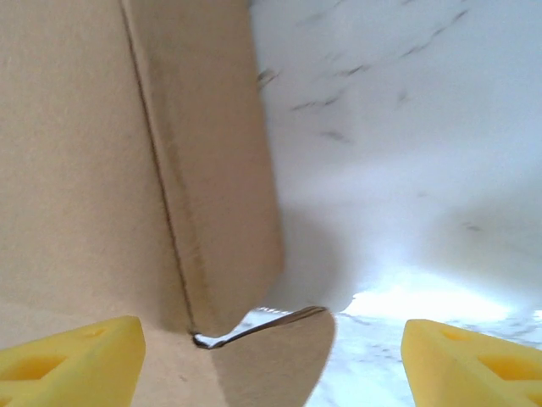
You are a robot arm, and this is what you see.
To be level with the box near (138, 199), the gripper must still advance 0.4 inches.
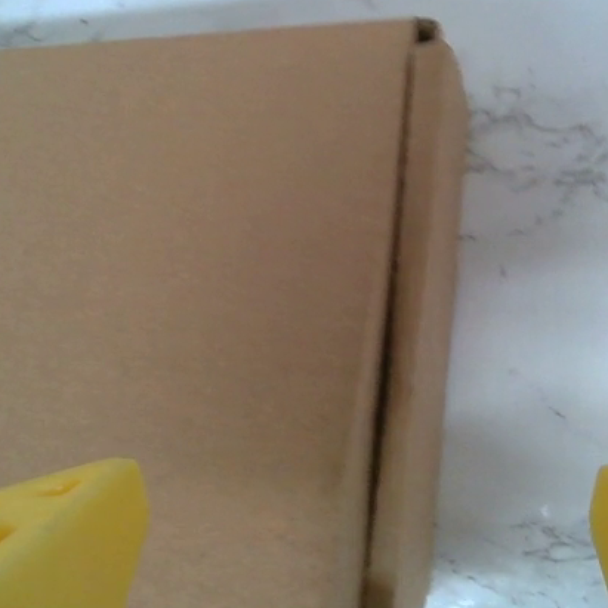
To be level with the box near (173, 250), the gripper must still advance 2.8 inches.
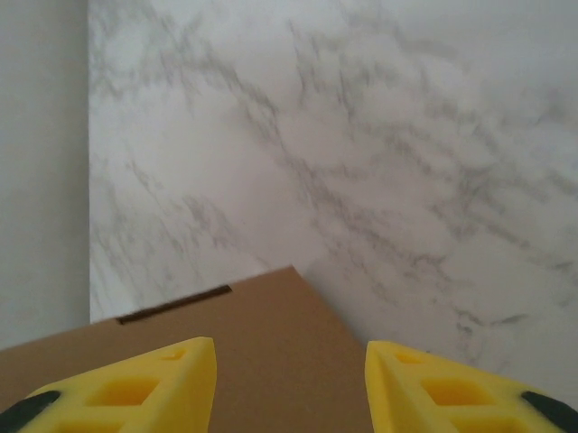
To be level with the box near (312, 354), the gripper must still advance 2.0 inches.
